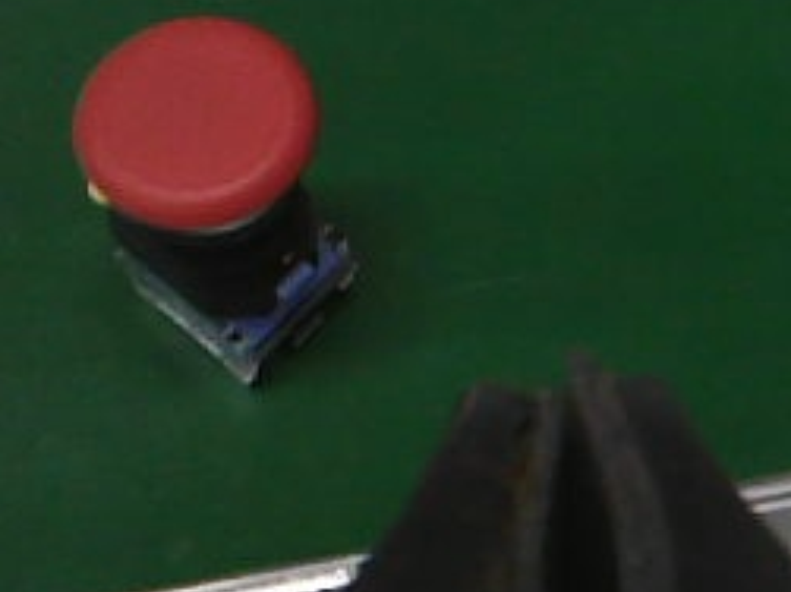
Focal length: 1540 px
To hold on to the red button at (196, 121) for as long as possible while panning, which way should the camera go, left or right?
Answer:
left
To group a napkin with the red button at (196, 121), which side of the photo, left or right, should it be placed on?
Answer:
left
